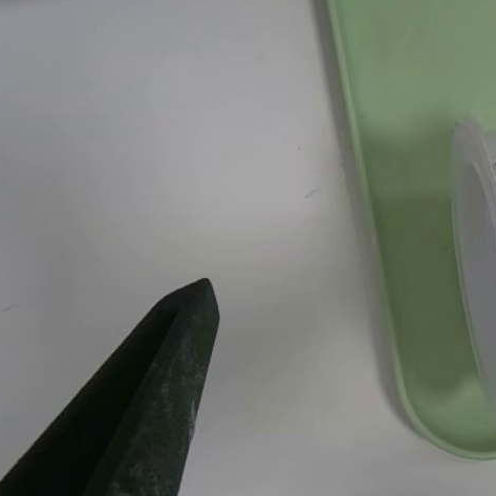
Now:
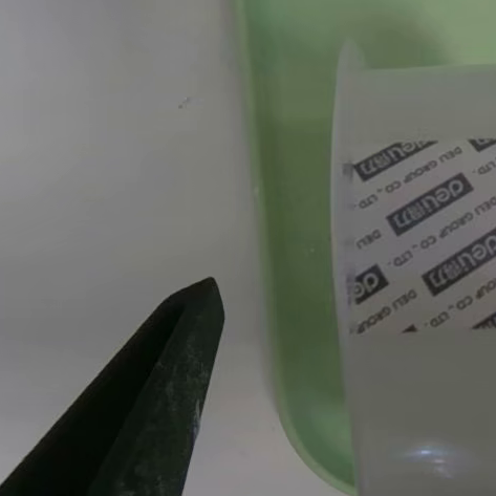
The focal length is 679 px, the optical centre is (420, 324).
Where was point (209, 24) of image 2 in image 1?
[326, 140]
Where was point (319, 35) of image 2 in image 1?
[401, 139]
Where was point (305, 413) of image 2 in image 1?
[413, 402]
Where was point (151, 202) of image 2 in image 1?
[291, 261]
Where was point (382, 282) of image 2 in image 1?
out of view
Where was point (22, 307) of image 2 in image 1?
hidden
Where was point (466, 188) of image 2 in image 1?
out of view
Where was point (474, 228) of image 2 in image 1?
out of view
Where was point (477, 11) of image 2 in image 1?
out of view
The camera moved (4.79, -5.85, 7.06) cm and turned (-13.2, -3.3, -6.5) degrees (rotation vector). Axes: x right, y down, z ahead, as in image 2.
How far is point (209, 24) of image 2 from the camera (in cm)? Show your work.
Match in image 1: (326, 140)
Lens distortion: small
Without the rotation = (326, 140) rotated by (13.2, 3.3, 6.5) degrees = (391, -49)
Shift in x = 391 - 209 = 182 px
Pixels from centre = 391 - 420 = -29 px
Depth = (focal length · move right - pixels from centre · move ahead) / shift = (679 · 4.79 - (-29) · 7.06) / 182 = (3252.41 - (-204.74)) / 182 = 3457.15 / 182 = 19.0 cm
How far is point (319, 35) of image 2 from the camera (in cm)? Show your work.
Match in image 1: (401, 139)
Lens distortion: small
Without the rotation = (401, 139) rotated by (13.2, 3.3, 6.5) degrees = (473, -43)
Shift in x = 473 - 319 = 154 px
Pixels from centre = 473 - 420 = 53 px
Depth = (focal length · move right - pixels from centre · move ahead) / shift = (679 · 4.79 - 53 · 7.06) / 154 = (3252.41 - 374.18) / 154 = 2878.23 / 154 = 18.7 cm
